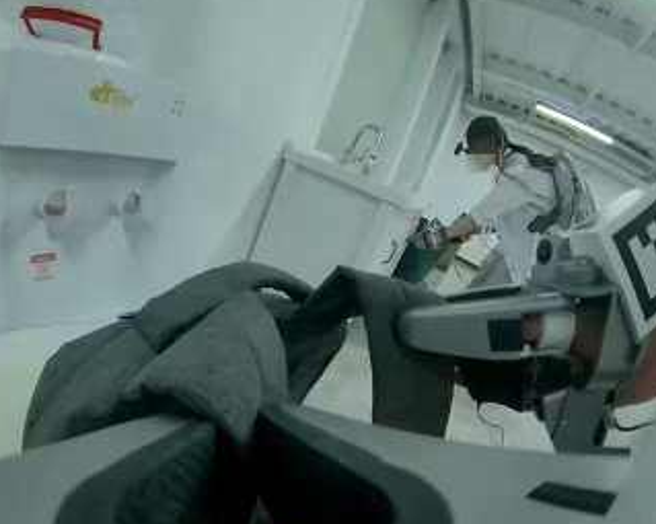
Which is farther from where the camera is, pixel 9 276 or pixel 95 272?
pixel 95 272

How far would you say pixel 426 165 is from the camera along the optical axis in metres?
4.045

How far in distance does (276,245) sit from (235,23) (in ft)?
2.659

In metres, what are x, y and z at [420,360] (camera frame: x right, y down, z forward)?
(0.060, 0.062, 0.199)

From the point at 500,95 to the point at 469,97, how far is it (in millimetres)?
506

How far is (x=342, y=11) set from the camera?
3.421 ft

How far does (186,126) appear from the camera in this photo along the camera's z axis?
1.231 feet

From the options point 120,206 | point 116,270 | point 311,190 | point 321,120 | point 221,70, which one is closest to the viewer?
point 120,206

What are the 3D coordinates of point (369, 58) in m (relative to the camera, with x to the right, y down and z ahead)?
(0.304, -1.202, 1.692)

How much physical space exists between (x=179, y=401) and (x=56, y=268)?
15.58 inches

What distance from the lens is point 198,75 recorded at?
661 millimetres

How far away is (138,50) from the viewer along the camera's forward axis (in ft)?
1.619

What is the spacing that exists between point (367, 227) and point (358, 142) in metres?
0.651

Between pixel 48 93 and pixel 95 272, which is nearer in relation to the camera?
pixel 48 93

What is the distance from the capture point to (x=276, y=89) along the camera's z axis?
94.9cm

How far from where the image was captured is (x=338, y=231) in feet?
3.734

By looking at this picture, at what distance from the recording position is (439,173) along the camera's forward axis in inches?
190.97

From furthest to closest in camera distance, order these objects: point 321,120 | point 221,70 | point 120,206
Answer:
1. point 321,120
2. point 221,70
3. point 120,206

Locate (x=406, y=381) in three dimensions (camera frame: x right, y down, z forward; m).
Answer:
(0.051, 0.075, 0.196)

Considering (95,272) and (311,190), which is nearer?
(95,272)

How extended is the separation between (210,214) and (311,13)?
795 millimetres

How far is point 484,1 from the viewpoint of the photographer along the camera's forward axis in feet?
7.499

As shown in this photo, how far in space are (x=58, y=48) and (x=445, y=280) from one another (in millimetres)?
4341
